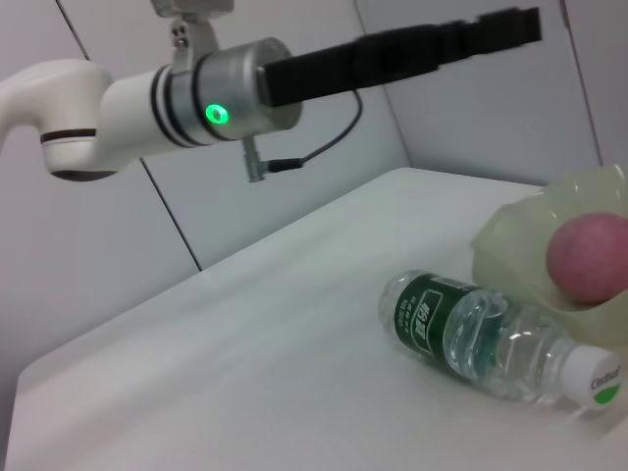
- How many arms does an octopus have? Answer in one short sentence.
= An octopus has eight arms.
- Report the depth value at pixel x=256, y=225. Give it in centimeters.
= 87.3
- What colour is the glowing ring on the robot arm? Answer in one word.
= Green
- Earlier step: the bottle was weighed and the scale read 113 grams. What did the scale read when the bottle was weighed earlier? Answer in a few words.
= 113 grams
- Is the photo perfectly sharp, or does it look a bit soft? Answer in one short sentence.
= The photo looks a bit soft and blurry.
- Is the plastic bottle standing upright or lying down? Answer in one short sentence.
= The bottle is lying on its side.
